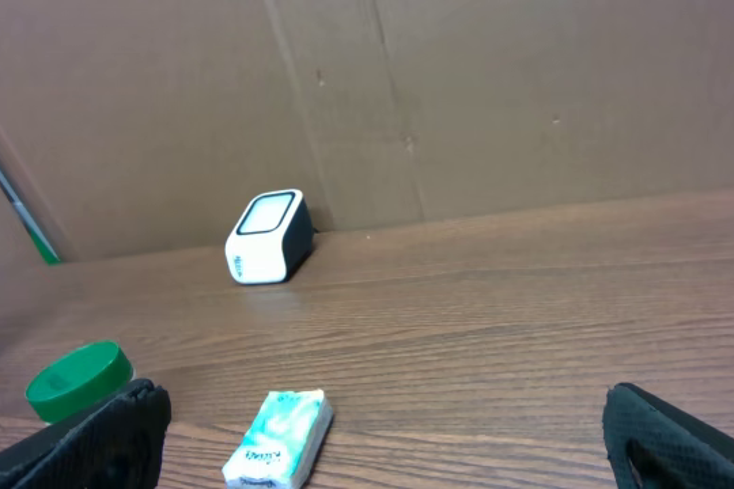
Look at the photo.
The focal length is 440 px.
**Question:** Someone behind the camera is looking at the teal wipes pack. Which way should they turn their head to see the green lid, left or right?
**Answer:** left

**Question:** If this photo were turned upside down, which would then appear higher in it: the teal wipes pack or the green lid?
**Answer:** the teal wipes pack

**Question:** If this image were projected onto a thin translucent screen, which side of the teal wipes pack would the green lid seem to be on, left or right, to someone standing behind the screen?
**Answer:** right

